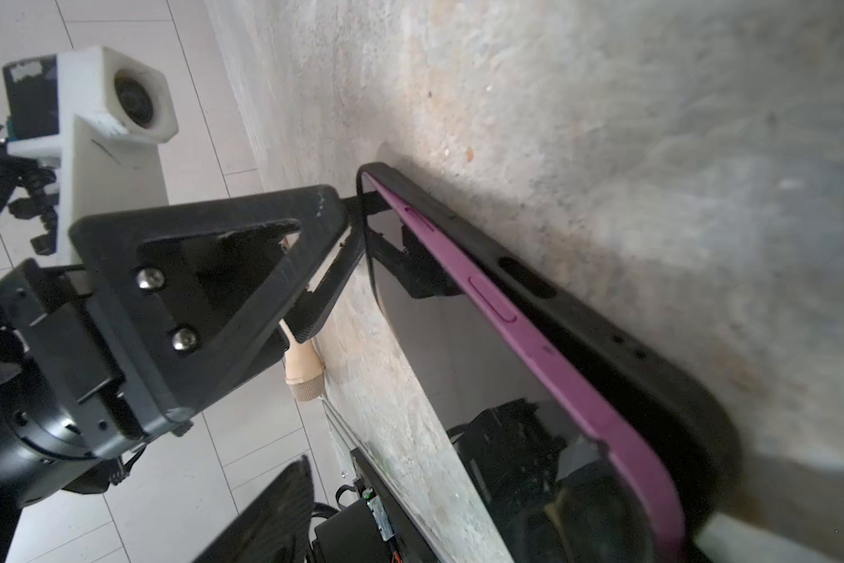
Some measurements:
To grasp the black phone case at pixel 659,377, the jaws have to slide right.
